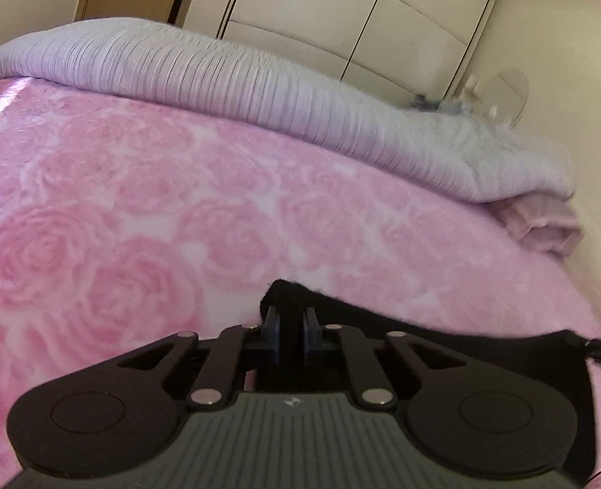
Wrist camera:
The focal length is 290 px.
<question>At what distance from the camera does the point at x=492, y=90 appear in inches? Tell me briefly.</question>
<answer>Estimated at 58.4 inches.</answer>
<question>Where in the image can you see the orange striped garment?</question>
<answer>I don't see any orange striped garment in this image.</answer>
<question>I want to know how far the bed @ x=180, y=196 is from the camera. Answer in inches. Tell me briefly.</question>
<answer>Around 11.7 inches.</answer>
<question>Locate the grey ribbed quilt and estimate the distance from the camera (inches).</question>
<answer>x=258, y=90, 19.9 inches</answer>
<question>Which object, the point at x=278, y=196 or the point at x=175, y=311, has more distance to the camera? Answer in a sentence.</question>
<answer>That would be the point at x=278, y=196.</answer>
